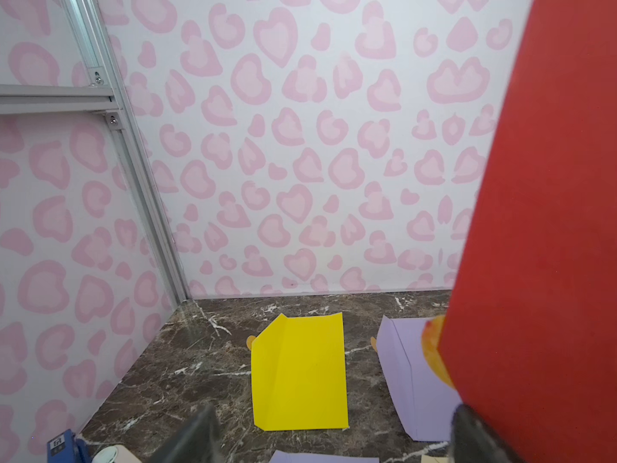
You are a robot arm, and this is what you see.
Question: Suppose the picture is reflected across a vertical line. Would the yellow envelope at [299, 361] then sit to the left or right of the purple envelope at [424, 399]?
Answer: right

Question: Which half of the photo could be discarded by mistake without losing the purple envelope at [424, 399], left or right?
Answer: left

